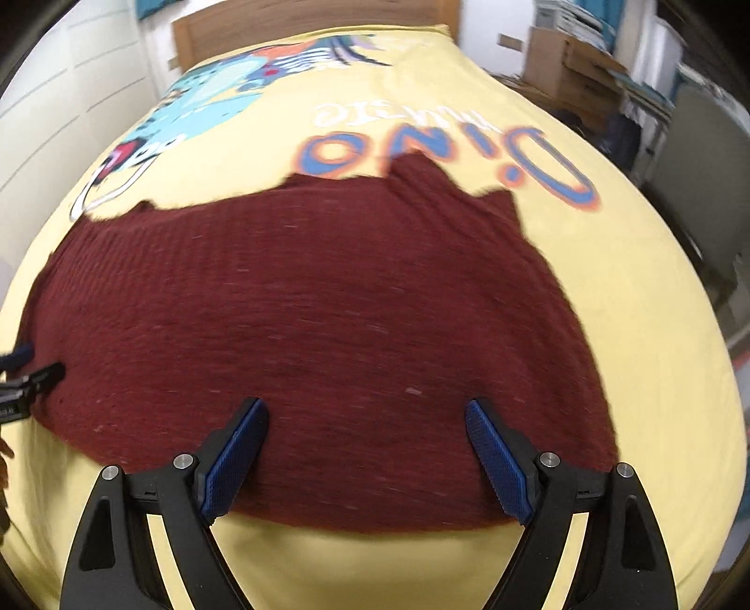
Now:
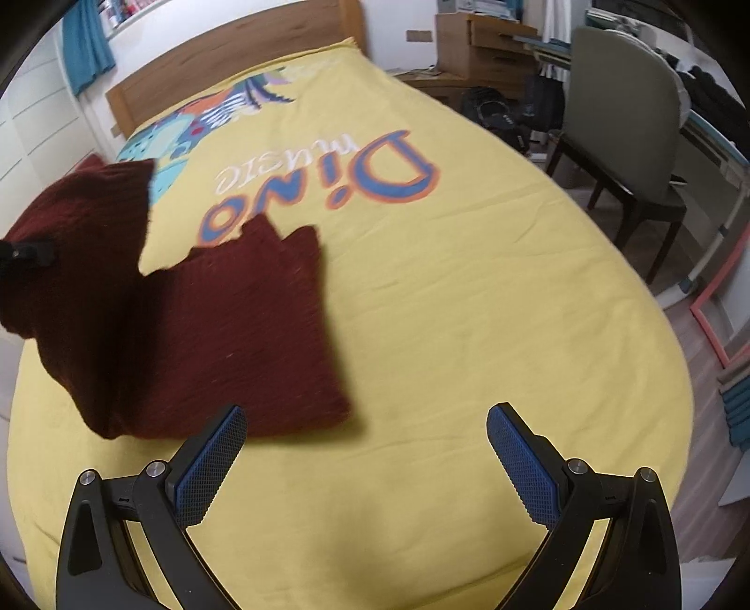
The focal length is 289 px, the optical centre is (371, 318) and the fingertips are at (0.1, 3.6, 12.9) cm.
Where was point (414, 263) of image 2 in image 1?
[615, 292]
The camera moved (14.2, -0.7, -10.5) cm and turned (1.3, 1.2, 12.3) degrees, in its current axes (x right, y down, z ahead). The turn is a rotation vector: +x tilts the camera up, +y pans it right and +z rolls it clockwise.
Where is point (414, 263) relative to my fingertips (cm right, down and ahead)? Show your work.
Same point in image 1: (615, 292)
Lens distortion: too large to triangulate
Estimated depth ≈ 27.9 cm
Right of the camera ≈ 4.3 cm
Down from the camera ≈ -5.4 cm
Offset = (right, down, depth) - fingertips = (4.3, -5.4, 27.9) - (0.1, 3.6, 12.9) = (4.2, -9.0, 15.0) cm
Between the fingers? no
